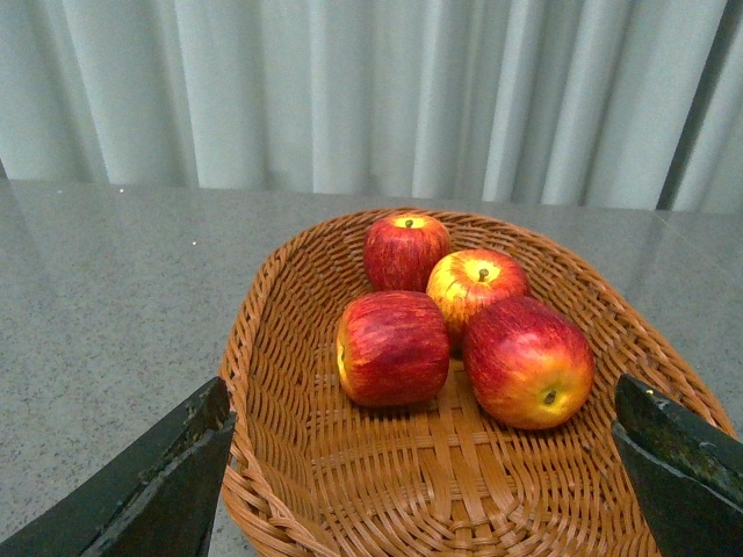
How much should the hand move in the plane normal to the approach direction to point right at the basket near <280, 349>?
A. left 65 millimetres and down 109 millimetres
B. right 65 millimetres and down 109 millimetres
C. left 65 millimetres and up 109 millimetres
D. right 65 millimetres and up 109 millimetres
A

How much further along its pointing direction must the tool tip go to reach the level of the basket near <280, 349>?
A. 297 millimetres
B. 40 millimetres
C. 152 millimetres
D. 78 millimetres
C

